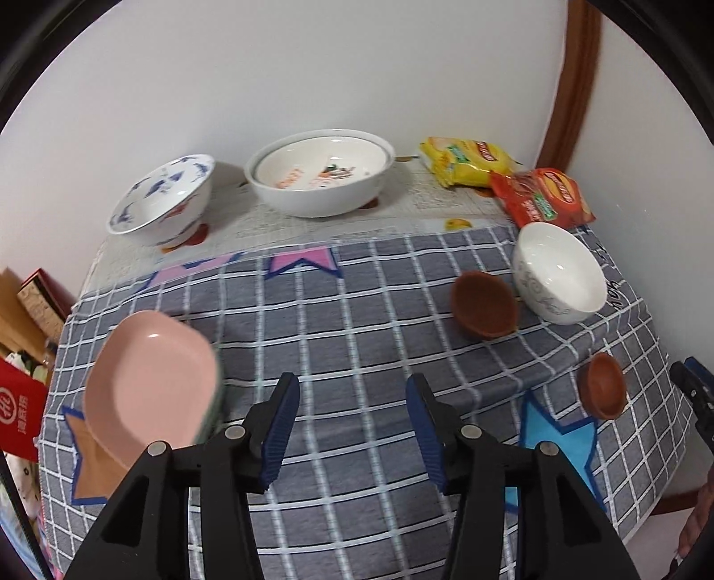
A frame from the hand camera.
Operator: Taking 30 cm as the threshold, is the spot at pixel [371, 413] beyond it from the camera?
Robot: no
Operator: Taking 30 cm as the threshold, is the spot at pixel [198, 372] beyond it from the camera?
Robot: no
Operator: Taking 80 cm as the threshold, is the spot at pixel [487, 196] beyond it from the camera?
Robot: no
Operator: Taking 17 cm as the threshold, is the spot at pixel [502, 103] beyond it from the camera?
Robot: yes
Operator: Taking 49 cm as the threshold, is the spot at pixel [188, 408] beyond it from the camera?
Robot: no
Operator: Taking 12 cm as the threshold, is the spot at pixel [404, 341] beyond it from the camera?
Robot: yes
